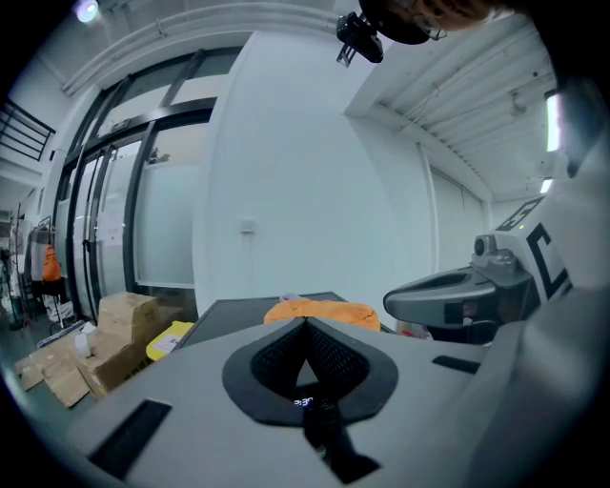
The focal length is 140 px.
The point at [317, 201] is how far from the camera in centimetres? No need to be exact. Estimated at 104 cm.
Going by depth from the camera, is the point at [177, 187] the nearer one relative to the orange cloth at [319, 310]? No
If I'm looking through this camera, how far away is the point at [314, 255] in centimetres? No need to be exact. It's roughly 103 cm from the lens.
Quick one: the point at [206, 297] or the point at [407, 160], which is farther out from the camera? The point at [407, 160] is deeper.
